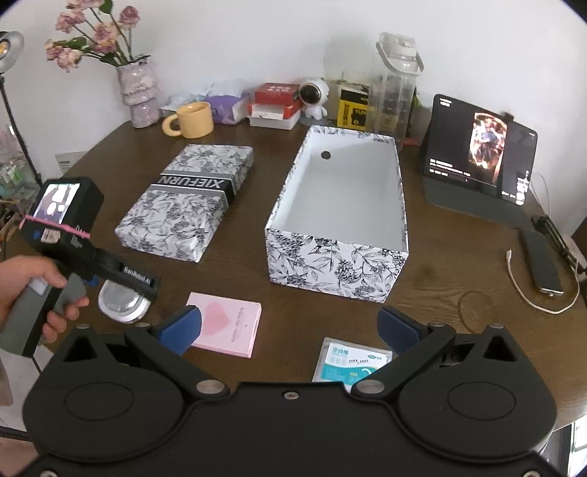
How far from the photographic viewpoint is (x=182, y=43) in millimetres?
594

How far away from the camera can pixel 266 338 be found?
0.304m

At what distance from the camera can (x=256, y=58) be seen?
611mm

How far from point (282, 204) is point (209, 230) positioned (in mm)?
126

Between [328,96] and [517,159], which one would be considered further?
[328,96]

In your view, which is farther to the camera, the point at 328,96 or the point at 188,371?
the point at 328,96

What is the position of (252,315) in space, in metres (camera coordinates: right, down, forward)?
(-0.042, 0.078, 0.305)

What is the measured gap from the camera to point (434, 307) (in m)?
0.322

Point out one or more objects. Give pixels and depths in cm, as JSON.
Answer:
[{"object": "teal packet", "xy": [350, 361], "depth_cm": 26.1}, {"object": "open patterned box", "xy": [345, 206], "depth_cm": 44.1}]

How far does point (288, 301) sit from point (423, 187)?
355 millimetres

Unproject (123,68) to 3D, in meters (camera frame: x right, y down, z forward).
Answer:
(-0.472, -0.500, 0.558)

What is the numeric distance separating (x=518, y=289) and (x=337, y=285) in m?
0.308

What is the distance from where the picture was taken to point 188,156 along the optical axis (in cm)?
50.3

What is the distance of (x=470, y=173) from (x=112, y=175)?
0.801 m

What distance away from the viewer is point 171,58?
631 millimetres

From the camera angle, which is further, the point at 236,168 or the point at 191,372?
the point at 236,168

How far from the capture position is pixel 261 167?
0.531 metres

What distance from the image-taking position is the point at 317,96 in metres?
0.607
